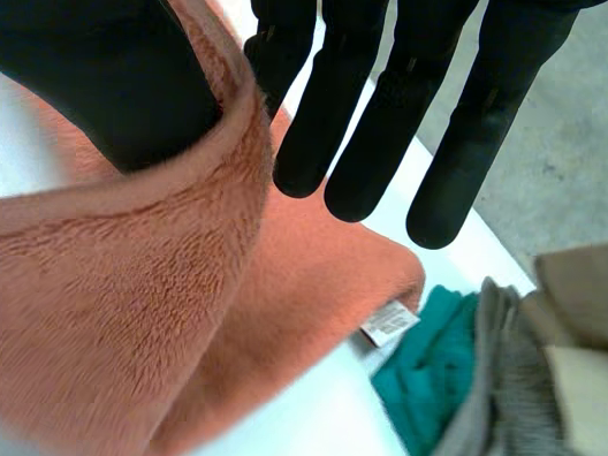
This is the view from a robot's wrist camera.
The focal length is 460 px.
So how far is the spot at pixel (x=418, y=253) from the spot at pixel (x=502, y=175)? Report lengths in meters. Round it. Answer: About 0.25 meters.
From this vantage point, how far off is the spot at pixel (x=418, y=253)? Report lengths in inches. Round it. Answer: About 18 inches.
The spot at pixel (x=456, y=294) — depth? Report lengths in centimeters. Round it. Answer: About 43 centimeters.
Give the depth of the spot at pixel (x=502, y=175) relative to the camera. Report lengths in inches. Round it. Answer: About 24 inches.
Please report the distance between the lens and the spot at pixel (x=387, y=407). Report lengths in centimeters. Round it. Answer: About 30 centimeters.
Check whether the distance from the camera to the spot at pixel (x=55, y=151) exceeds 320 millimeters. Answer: No.
